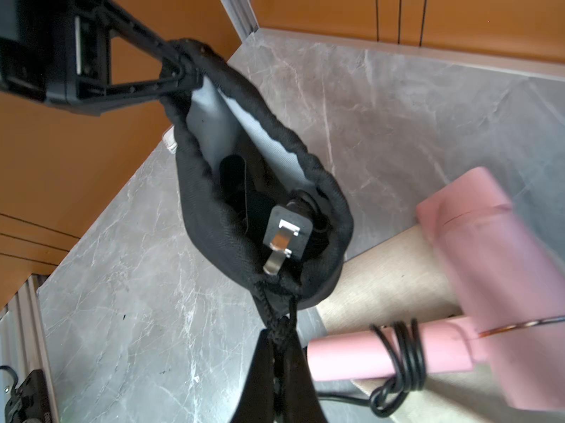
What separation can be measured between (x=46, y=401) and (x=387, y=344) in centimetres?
49.5

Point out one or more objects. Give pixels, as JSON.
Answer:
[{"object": "black plug", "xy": [286, 234]}]

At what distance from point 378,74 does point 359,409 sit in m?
0.398

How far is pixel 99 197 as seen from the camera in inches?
20.78

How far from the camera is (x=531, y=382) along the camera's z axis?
0.146 m

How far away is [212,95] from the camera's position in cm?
17.0

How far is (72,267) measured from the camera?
46.1 cm

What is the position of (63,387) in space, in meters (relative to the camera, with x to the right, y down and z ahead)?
(-0.331, 0.248, 0.357)

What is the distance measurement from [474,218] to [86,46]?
28.5 cm

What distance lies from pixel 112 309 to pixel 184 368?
17.6 centimetres

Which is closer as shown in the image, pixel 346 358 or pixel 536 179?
pixel 346 358

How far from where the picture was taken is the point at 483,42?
1.063ft

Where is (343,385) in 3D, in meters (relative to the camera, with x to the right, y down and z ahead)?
(0.058, 0.156, 0.233)

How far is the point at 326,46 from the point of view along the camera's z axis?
43.3 centimetres

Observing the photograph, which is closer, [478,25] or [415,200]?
[415,200]

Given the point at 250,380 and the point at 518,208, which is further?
the point at 518,208

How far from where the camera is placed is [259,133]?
0.141 meters

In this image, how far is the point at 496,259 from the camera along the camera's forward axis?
171mm
